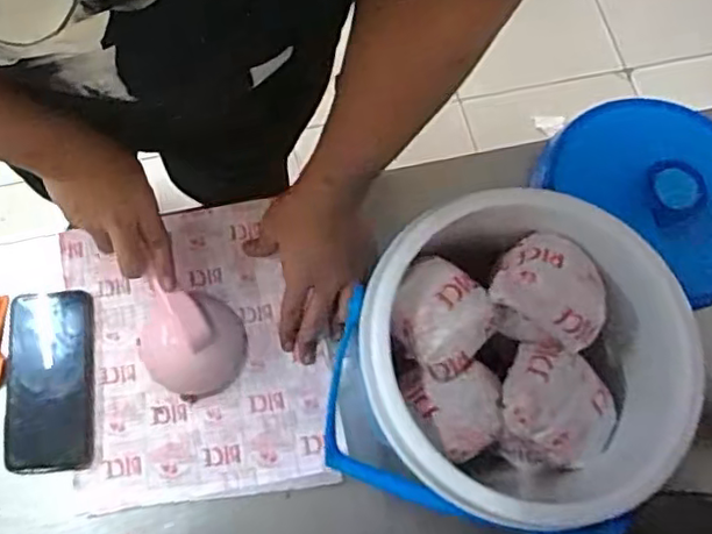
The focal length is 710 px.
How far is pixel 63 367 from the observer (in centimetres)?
67.4

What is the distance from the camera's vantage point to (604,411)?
0.558 meters

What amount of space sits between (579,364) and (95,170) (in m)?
0.406

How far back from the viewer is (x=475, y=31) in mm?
444

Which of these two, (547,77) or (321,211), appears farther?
(547,77)

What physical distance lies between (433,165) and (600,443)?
20.83 inches

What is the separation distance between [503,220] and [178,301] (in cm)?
29.1

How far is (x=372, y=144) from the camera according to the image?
56.2 cm

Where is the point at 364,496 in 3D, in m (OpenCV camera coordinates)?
(0.002, 0.219, 0.739)

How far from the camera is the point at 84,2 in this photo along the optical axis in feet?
1.083

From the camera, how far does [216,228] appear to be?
726 mm

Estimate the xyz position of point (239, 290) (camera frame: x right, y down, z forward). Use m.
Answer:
(-0.122, 0.022, 0.719)

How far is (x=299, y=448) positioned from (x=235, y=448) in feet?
0.197

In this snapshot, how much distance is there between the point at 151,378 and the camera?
0.686m

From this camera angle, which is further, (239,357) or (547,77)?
(547,77)

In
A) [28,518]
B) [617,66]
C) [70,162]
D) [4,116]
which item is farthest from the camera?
[617,66]

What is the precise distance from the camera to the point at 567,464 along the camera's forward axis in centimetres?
56.1

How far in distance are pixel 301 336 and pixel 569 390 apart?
0.842ft

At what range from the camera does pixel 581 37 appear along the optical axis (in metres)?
1.758

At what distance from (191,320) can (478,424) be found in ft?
0.848

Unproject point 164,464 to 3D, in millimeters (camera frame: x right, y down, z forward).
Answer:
(-184, 184, 678)

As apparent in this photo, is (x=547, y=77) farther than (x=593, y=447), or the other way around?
(x=547, y=77)

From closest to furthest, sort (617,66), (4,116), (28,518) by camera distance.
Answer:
1. (4,116)
2. (28,518)
3. (617,66)
